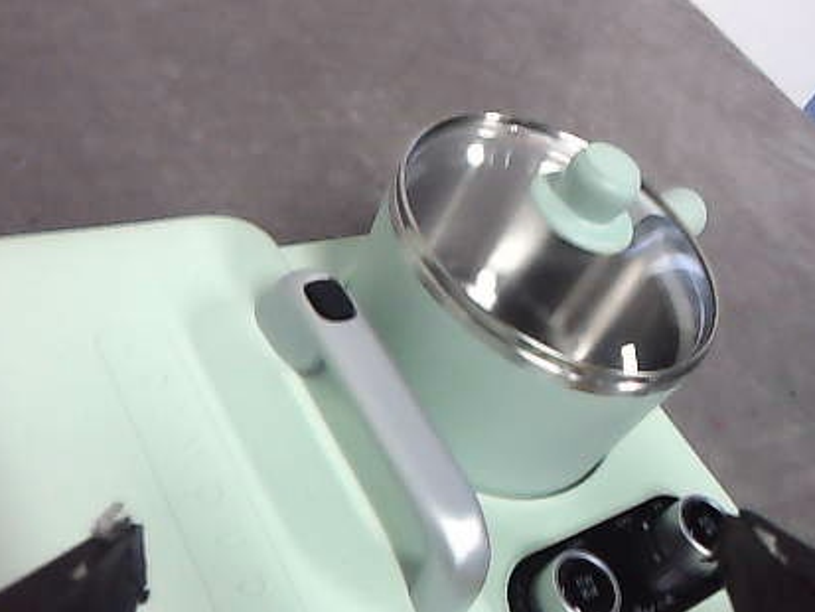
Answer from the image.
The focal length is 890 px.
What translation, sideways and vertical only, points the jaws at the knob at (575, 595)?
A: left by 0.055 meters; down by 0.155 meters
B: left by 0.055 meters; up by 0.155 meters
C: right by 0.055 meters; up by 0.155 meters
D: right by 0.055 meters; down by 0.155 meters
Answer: D: right by 0.055 meters; down by 0.155 meters
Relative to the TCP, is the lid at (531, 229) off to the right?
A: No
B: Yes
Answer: B: Yes
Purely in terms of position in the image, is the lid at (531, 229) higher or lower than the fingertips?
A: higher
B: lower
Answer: A: higher
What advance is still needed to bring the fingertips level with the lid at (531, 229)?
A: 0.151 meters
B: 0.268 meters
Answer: B: 0.268 meters
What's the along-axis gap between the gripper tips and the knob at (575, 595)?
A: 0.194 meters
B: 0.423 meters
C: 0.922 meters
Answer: A: 0.194 meters
